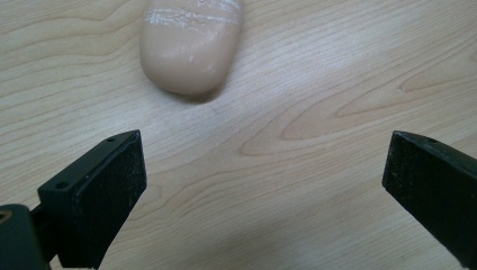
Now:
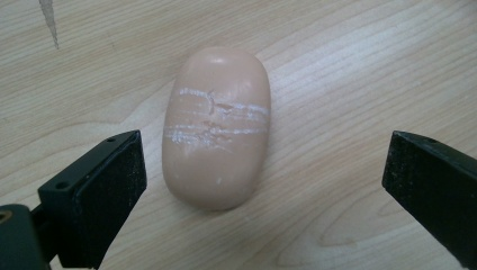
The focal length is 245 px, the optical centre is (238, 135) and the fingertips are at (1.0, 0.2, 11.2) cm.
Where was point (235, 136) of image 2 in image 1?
[208, 21]
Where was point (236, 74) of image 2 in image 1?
out of view
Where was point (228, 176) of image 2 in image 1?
[200, 54]
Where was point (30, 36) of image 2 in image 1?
out of view
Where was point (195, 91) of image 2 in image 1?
out of view
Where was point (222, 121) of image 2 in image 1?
[197, 7]
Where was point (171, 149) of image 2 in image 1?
[148, 30]
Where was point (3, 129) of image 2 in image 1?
out of view
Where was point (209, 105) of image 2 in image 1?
out of view
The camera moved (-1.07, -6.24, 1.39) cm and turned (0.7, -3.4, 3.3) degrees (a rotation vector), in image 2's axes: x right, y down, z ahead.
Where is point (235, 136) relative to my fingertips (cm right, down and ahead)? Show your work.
Match in image 1: (208, 21)
Lens distortion: small
With the camera's turn undone = (208, 21) rotated by (-0.7, 3.4, -3.3) degrees = (216, 27)
Parallax in y = 27 - 136 = -109 px
Pixels from centre = 27 - 135 = -108 px
Depth = (focal length * move down - pixels from centre * move ahead) / parallax = (245 * (-6.24) - (-108) * 1.39) / (-109) = (-1528.8 - (-150.12)) / (-109) = -1378.68 / (-109) = 12.6 cm
Right of the camera = (x - centre x) * depth / focal length = (235 - 238) * 12.6 / 245 = -0.2 cm
Down from the camera = (y - centre y) * depth / focal length = (136 - 135) * 12.6 / 245 = 0.1 cm
Offset = (right, down, depth) - fingertips = (-0.2, 0.1, 12.6) - (1.0, 0.2, 11.2) = (-1.2, -0.1, 1.4) cm
Between the fingers? no
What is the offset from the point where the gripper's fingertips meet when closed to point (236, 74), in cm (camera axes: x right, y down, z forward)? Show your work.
Match in image 1: out of view, so can't triangulate
Depth by eye ≈ 13.3 cm
Right of the camera = (x - centre x) * depth / focal length = (236 - 238) * 13.3 / 245 = -0.1 cm
Down from the camera = (y - centre y) * depth / focal length = (74 - 135) * 13.3 / 245 = -3.3 cm
Offset = (right, down, depth) - fingertips = (-0.1, -3.3, 13.3) - (1.0, 0.2, 11.2) = (-1.1, -3.5, 2.1) cm
Between the fingers? no
